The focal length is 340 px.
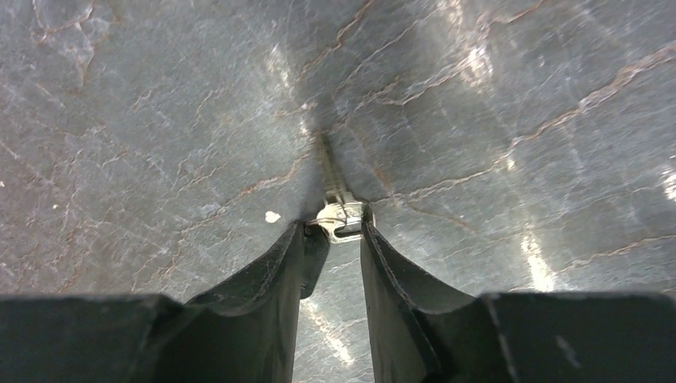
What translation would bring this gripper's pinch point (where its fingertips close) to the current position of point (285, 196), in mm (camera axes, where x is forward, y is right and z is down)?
(1, -20, -16)

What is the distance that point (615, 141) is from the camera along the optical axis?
0.121 m

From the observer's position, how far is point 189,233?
168mm

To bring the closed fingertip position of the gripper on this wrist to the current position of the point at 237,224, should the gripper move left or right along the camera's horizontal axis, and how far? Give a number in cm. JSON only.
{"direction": "left", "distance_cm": 4.5}

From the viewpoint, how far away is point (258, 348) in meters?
0.064

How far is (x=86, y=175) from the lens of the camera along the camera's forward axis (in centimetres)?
15.9

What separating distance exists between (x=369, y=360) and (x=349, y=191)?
116 millimetres

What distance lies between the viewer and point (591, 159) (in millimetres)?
125

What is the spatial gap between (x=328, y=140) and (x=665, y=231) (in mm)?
139

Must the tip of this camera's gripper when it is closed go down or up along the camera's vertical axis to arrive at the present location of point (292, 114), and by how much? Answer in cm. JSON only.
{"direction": "up", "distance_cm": 4.7}

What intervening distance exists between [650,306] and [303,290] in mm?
157

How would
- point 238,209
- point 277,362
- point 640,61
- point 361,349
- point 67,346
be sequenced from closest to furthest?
point 67,346, point 277,362, point 640,61, point 238,209, point 361,349

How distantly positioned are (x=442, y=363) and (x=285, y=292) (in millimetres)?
55

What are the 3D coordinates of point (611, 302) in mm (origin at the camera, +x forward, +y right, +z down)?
(34, 27, 11)

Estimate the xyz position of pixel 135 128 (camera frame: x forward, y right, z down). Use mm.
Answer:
(142, -84, -27)

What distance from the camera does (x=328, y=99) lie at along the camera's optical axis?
126 mm

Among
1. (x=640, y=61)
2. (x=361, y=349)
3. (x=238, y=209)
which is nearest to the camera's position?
(x=640, y=61)

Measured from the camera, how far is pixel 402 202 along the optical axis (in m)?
0.144

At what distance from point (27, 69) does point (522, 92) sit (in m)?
0.187

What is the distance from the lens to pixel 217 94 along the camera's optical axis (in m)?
0.130

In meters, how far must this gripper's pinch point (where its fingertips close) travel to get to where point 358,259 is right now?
0.024

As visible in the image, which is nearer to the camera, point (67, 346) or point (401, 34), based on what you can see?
point (67, 346)

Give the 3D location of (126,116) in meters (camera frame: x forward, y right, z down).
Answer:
(0.140, -0.086, -0.031)

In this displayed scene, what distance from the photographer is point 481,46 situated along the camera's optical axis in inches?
4.37

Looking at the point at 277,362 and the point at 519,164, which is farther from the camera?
the point at 519,164

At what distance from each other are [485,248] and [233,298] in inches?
4.58

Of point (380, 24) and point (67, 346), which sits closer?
point (67, 346)
